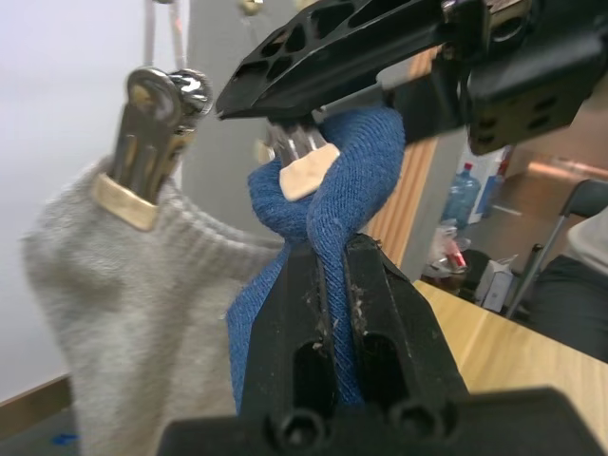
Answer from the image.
Q: Let me know the depth of the spot at pixel (549,272). [mm] Number only.
A: 959
Q: How far would I have to move to get from the spot at pixel (506,126) to the spot at pixel (359,390) in a straight line, in mm? Number only.
A: 90
Q: Depth to the spot at pixel (478,21), please. [mm] Number only.
A: 99
Q: Say the depth of the spot at pixel (320,260). [mm] Number only.
A: 85
Q: Okay, the spot at pixel (359,390) versus the spot at pixel (506,126): which one's closer to the camera?
A: spot at pixel (359,390)
Q: How far into the scene is the spot at pixel (560,291), counting from the camera, in mm? Number only.
A: 906
Q: How far back from the lens is the spot at pixel (354,336), in mm? Number only.
A: 67
Q: Estimate how far the spot at pixel (549,272) lies from the spot at pixel (320,260) in the physical scene. [mm] Number only.
A: 1081
